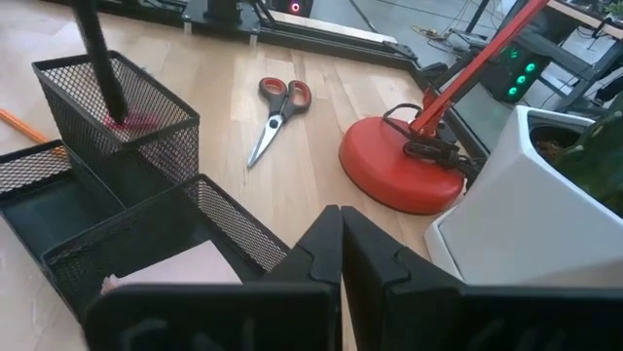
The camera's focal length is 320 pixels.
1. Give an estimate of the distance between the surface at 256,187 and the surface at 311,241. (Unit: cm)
23.6
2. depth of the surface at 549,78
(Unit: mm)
3005
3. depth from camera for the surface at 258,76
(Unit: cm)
47.0
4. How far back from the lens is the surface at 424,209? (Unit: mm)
331
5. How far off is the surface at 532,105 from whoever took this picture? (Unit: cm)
289.7
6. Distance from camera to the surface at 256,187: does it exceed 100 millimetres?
yes
